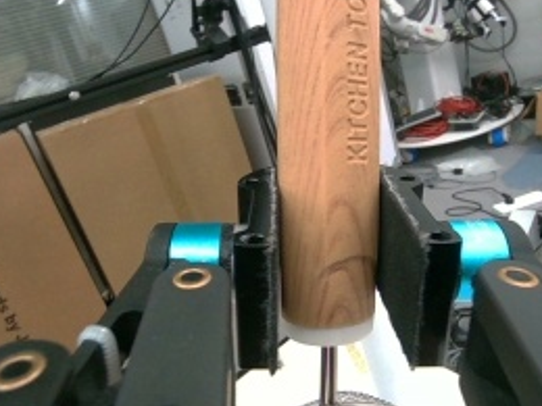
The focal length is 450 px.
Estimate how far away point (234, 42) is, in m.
1.159
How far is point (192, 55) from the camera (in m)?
1.125
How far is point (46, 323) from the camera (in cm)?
168.1
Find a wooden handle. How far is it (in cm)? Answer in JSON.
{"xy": [326, 55], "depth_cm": 10.2}
